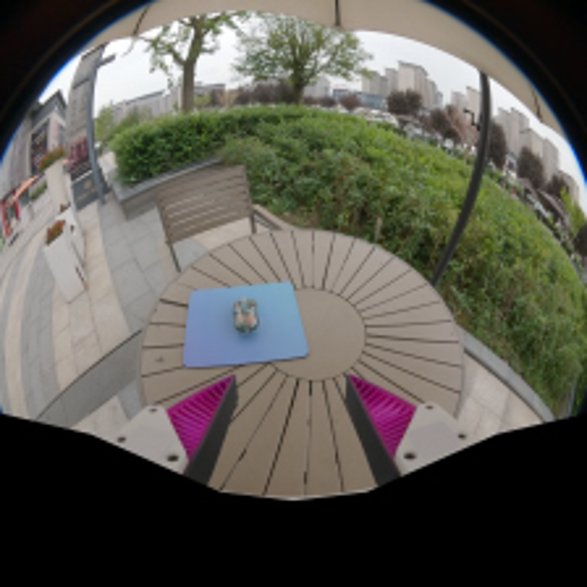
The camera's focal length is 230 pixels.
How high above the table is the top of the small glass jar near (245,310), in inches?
1.6
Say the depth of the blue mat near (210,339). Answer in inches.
18.2
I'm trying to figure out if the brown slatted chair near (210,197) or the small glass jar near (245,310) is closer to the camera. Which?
small glass jar
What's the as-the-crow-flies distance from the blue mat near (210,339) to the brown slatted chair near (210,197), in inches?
32.5
